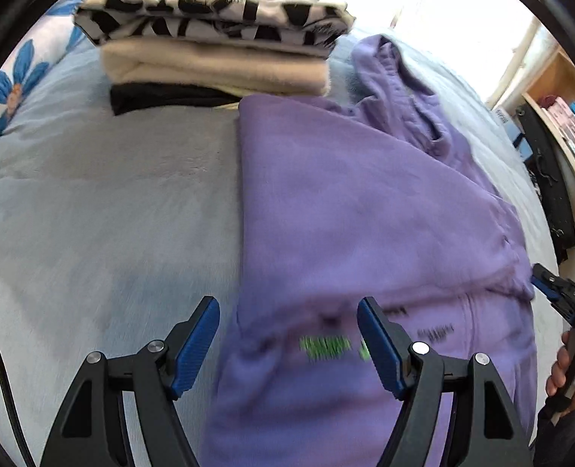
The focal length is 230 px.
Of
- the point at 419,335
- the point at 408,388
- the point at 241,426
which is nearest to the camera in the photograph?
the point at 408,388

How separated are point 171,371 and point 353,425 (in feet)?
0.412

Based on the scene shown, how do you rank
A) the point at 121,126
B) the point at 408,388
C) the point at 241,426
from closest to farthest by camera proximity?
1. the point at 408,388
2. the point at 241,426
3. the point at 121,126

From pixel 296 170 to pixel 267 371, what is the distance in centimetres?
14.3

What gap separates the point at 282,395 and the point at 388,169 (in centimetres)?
20.4

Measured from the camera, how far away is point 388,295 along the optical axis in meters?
0.158

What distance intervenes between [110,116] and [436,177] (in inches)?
14.94

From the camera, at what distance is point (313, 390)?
118 millimetres

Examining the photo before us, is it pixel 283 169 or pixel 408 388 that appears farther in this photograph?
pixel 283 169

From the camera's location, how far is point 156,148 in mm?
180

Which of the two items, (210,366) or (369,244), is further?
(369,244)

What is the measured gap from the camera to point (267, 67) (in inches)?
7.47

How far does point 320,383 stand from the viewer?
0.121 metres

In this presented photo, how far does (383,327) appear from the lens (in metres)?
0.086

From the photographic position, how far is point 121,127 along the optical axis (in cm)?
18.3

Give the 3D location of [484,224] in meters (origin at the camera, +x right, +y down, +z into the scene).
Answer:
(0.250, -0.015, 0.218)

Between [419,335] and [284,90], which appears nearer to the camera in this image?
[419,335]

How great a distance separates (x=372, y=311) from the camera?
9.9cm

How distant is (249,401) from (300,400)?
0.101 feet

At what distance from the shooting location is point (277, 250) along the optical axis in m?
0.150

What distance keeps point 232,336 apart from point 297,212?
0.092 m

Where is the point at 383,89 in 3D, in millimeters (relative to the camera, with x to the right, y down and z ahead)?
(130, -195, 252)

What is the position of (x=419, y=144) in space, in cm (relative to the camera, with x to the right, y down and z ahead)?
(17.5, -12.1, 26.0)
